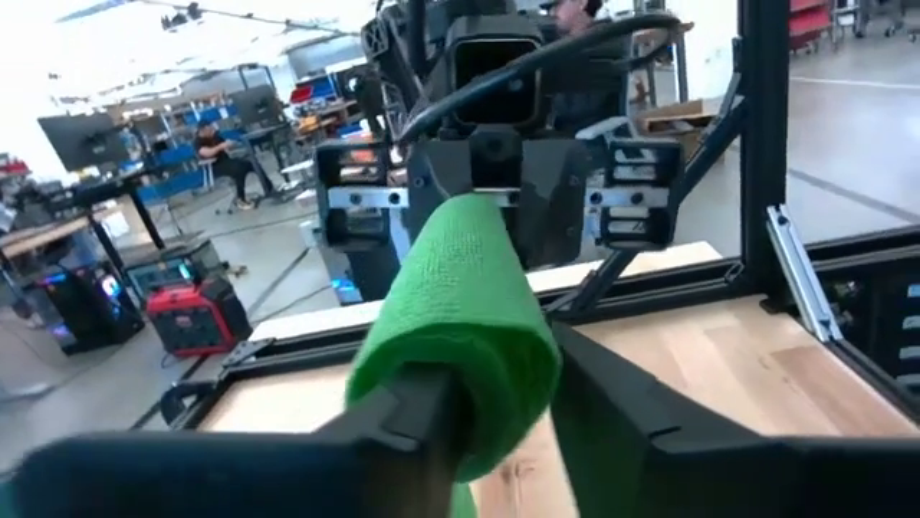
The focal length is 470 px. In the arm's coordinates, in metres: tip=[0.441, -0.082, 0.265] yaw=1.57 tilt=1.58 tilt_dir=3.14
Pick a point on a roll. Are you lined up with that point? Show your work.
Roll: at (460, 311)
Where the gripper would land, going straight down: (506, 343)
Error right in the image ≈ -0.006 m
Error up in the image ≈ -0.019 m, after correcting for the viewing angle (in raw pixels, the point is above the landing spot)
Image right, in the arm's axes = (cos(yaw), sin(yaw)) = (cos(1.57), sin(1.57)) = (0.001, 1.000)
Image up, in the arm's axes = (-sin(yaw), cos(yaw)) = (-1.000, 0.001)
Move = error right × image right + error up × image up = -0.006 × (0.001, 1.000) + (-0.019) × (-1.000, 0.001) = (0.019, -0.006) m
Goal = tip + move = (0.441, -0.082) + (0.019, -0.006) = (0.460, -0.088) m
Length of the move = √(0.019² + (-0.006)²) = 0.01992 m
Lined up (within 0.02 m)? 0.01992 < 0.02, so yes
